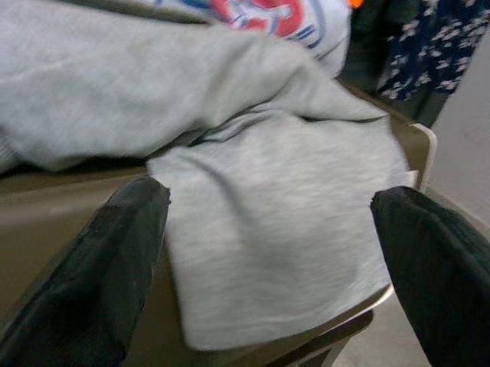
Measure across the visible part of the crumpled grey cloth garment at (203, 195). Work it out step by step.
Actual size ~ 20.4 cm
Opposite edges: (203, 349), (204, 24)
Apparent size = sqrt((204 - 203)**2 + (349 - 24)**2) = 325 px
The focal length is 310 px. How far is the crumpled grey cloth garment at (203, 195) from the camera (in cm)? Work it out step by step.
Depth = focal length * actual size / apparent size = 310 * 20.4 / 325 = 19.5 cm
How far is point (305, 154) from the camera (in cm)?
19.4
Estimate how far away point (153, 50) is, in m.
0.162
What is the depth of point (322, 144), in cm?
20.1
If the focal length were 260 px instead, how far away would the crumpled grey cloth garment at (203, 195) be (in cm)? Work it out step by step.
Depth = focal length * actual size / apparent size = 260 * 20.4 / 325 = 16.3 cm
